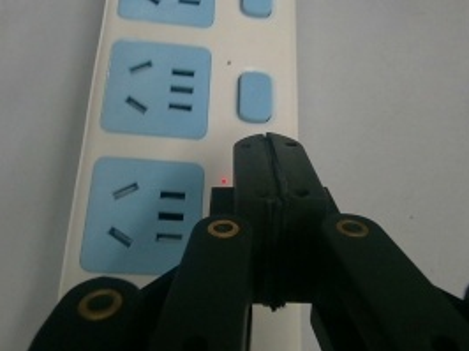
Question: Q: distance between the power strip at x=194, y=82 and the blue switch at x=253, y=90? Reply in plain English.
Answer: The vector from the power strip at x=194, y=82 to the blue switch at x=253, y=90 has a length of 0.8 in.

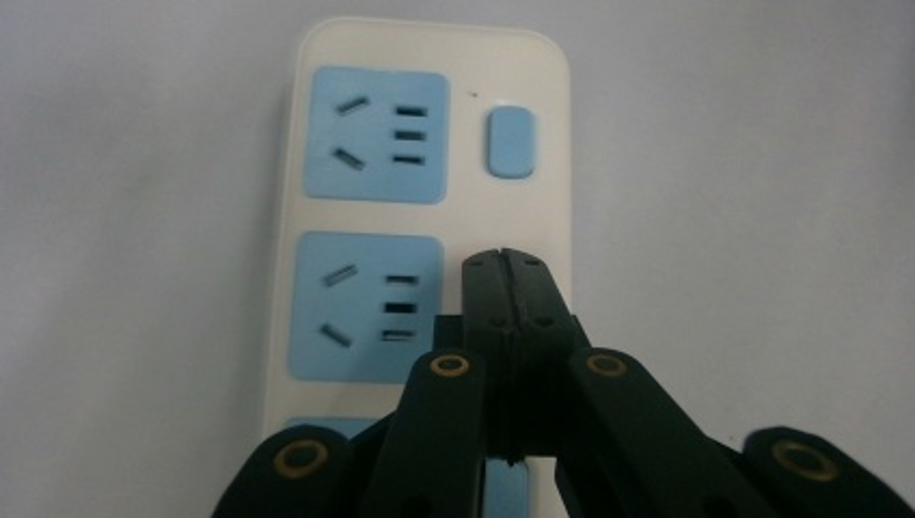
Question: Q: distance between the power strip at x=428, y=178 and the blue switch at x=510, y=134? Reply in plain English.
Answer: The vector from the power strip at x=428, y=178 to the blue switch at x=510, y=134 has a length of 0.9 in.

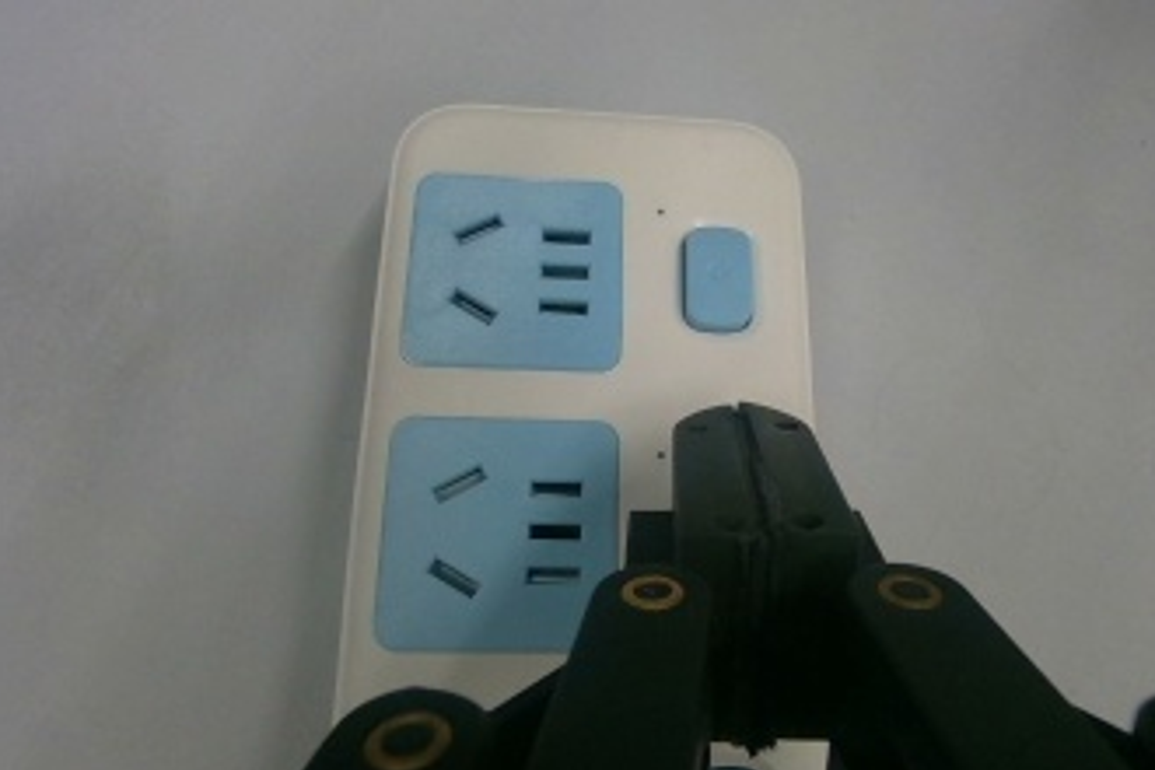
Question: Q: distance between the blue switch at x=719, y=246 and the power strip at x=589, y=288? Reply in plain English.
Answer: The vector from the blue switch at x=719, y=246 to the power strip at x=589, y=288 has a length of 0.9 in.

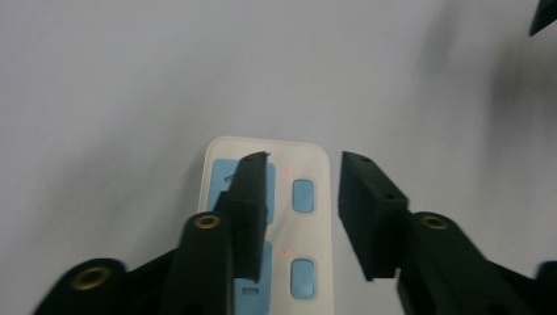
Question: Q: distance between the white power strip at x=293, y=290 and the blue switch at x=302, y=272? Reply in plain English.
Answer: The vector from the white power strip at x=293, y=290 to the blue switch at x=302, y=272 has a length of 0.4 in.

